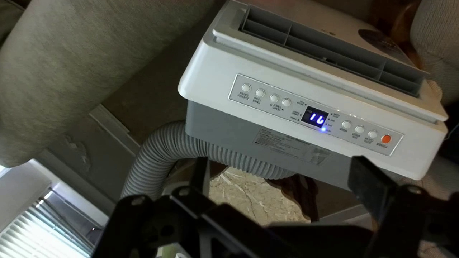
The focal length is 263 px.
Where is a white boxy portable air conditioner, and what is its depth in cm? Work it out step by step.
Pixel: (308, 86)
Endpoints: (196, 49), (444, 137)
Size in the image = sqrt((444 - 196)^2 + (137 - 49)^2) = 263 px
Actual size ≈ 45.5 cm
Distance from the camera = focal length * actual size / size in the image = 263 * 45.5 / 263 = 45.5 cm
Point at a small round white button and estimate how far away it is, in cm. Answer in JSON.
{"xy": [359, 129], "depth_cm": 46.0}
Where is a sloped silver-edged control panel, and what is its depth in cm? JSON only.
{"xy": [337, 116], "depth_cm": 45.7}
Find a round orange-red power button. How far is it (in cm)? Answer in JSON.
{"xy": [385, 138], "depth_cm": 46.6}
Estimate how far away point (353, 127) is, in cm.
46.2
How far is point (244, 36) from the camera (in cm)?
44.1
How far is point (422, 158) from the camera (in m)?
0.48
